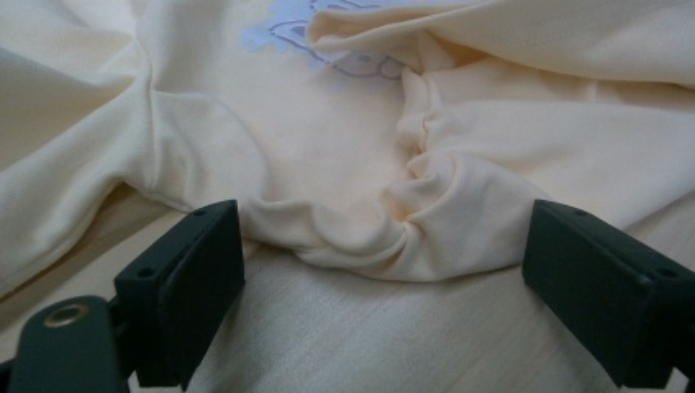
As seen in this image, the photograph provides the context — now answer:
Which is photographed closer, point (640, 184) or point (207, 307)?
point (207, 307)

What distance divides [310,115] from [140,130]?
0.057m

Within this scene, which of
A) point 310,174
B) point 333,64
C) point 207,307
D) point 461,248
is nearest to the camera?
point 207,307

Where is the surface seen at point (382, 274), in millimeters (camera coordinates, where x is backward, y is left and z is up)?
(-95, -9, -21)

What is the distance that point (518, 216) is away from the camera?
0.314 feet

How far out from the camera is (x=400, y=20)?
0.113 metres

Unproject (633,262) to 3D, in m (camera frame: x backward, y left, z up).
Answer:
(-0.060, -0.049, -0.011)

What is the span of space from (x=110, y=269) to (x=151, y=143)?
0.126 ft

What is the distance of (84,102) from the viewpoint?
11.3 centimetres

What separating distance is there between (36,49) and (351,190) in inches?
5.35

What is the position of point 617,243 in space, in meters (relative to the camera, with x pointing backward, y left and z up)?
(-0.066, -0.050, -0.009)

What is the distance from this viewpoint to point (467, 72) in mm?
121

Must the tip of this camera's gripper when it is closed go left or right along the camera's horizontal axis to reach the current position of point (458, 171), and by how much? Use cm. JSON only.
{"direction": "right", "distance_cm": 1.9}

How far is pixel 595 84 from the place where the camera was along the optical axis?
0.121 m

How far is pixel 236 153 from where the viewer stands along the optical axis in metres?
0.112

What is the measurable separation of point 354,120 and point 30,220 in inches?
3.98

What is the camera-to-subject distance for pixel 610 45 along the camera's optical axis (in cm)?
11.0

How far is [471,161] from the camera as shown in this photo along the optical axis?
0.096 m

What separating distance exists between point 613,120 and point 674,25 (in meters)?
0.036

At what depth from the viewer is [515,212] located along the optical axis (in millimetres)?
96

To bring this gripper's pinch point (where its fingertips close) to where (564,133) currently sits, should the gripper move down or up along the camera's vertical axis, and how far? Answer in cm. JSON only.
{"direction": "up", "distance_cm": 2.6}

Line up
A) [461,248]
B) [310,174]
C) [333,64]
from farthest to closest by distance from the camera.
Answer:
[333,64]
[310,174]
[461,248]

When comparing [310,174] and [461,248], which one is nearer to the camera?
[461,248]

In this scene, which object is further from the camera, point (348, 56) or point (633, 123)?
point (348, 56)

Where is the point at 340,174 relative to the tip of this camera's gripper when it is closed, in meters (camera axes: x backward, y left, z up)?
(-0.004, 0.012, 0.015)

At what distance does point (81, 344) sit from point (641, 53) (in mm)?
157

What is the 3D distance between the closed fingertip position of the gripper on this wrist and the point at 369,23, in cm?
6.5
